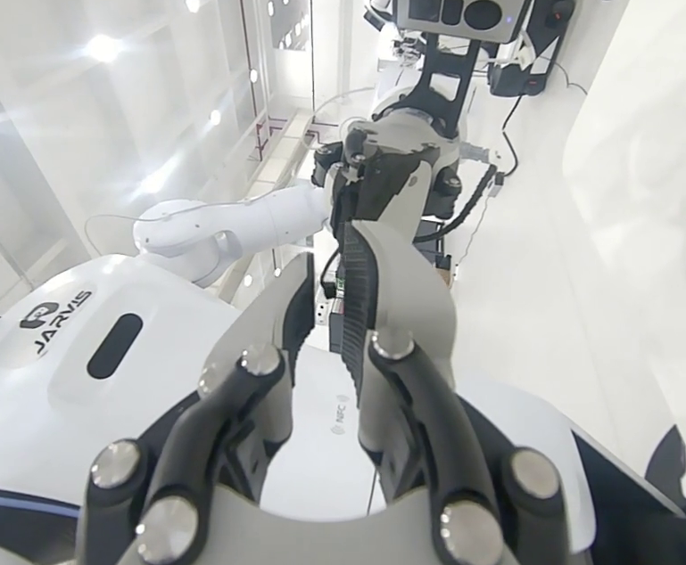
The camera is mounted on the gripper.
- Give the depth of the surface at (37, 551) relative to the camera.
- About 34.7 centimetres from the camera.
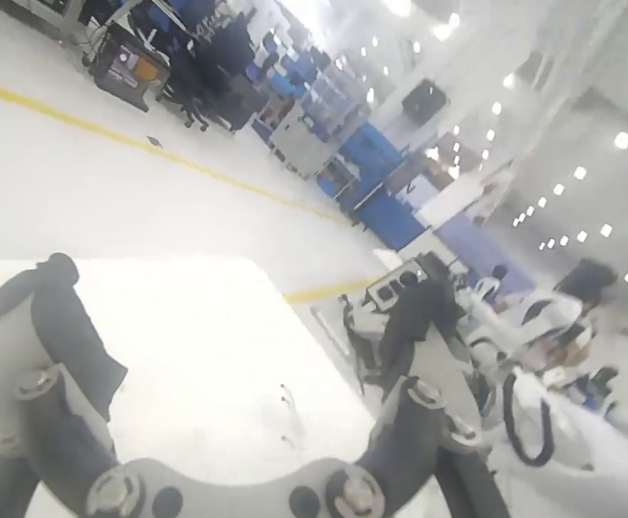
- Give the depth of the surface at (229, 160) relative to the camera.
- About 361.1 centimetres from the camera.
